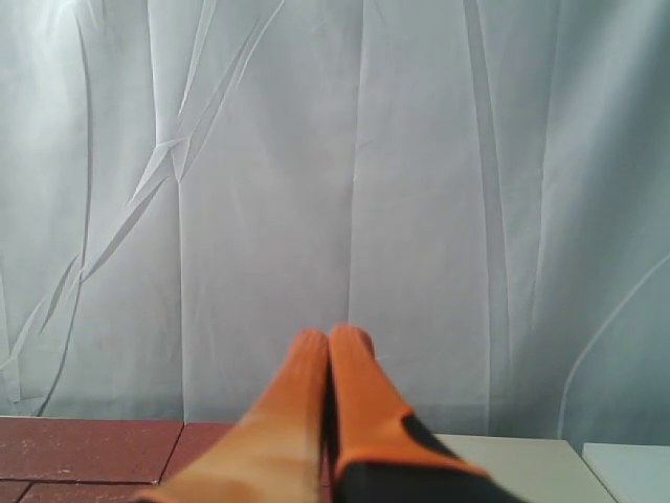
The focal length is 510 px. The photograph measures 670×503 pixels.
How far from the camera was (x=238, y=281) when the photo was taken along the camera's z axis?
760 mm

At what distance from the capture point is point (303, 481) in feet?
0.203

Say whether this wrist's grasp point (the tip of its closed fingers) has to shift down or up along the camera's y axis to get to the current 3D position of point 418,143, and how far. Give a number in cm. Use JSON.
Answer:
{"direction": "up", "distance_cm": 15.2}

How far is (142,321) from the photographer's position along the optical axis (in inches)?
30.33

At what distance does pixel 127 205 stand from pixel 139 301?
5.61 inches

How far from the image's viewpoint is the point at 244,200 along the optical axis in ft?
2.408

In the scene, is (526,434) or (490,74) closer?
(490,74)

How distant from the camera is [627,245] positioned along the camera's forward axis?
76.1cm

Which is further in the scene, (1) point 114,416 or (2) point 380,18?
(1) point 114,416

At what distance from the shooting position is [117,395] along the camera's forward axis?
2.603ft

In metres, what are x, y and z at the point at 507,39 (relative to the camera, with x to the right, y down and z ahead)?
(0.230, -0.252, 0.692)

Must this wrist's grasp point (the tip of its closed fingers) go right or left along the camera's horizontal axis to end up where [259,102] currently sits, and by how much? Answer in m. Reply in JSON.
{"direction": "left", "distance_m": 0.101}

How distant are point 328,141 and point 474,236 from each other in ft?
0.834

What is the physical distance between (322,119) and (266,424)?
65.9 centimetres

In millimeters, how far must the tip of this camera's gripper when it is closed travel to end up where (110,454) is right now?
580

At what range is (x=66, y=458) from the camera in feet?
1.911

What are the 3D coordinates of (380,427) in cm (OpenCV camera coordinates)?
(0.7, 2.9, 7.7)

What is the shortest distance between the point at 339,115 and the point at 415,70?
0.117m

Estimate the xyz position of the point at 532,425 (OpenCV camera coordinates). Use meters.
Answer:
(0.313, 0.310, 0.821)

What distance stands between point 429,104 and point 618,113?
25.6cm

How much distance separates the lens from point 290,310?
77.1 cm

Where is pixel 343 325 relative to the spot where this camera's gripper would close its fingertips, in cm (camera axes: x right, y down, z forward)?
(1.5, 11.3, 65.9)

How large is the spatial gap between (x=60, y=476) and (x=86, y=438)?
0.069 metres

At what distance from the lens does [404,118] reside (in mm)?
713

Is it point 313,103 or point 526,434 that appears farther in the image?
point 526,434
